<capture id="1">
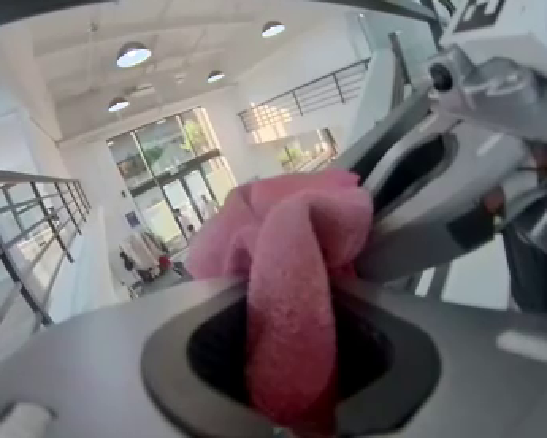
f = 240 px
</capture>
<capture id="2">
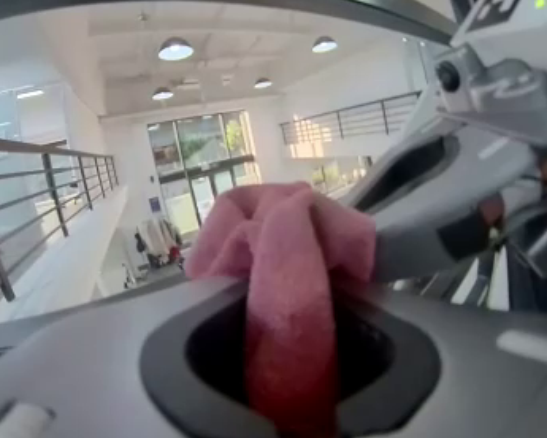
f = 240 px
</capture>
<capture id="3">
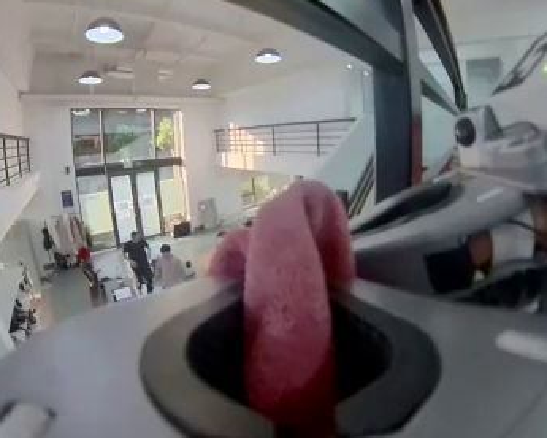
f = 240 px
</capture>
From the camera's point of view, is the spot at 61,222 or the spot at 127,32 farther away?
the spot at 61,222
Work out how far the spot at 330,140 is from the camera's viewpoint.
5.08 m
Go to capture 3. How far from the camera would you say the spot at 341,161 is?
3.06 m
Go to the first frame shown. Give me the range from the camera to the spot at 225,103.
6.76 m
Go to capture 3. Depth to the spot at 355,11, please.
0.11 m
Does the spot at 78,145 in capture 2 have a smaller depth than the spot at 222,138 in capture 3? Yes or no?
yes
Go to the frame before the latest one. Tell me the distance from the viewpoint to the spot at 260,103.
7.31 m
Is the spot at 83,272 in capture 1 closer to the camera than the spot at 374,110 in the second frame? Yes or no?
yes
